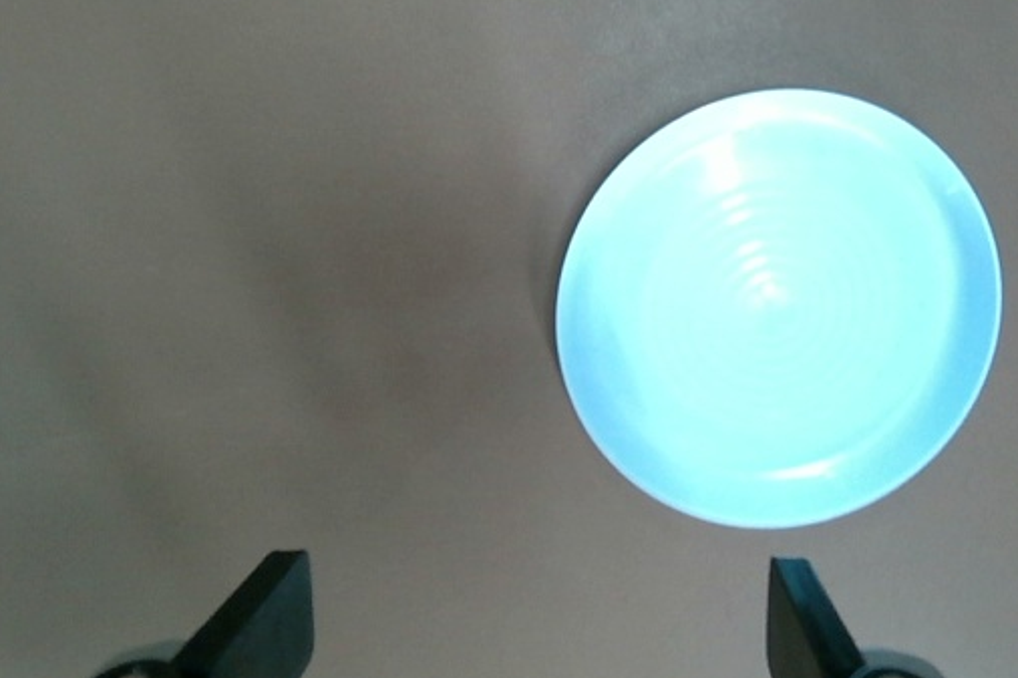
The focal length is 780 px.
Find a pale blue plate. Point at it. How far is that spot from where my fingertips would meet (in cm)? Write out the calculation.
Where the fingertips would meet: pixel (547, 576), depth ≈ 16.4 cm
Pale blue plate: pixel (779, 284), depth ≈ 33.2 cm
Forward = object depth - fingertip depth = 33.2 - 16.4 = 16.8 cm
Right of the fingertips ≈ 8.8 cm
Down from the fingertips ≈ -6.3 cm
Total distance = √(forward² + right² + down²) = √(16.8² + 8.8² + (-6.3)²) = 20.0 cm
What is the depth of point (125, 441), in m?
0.336
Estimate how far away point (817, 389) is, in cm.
34.1
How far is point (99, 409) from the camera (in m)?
0.333
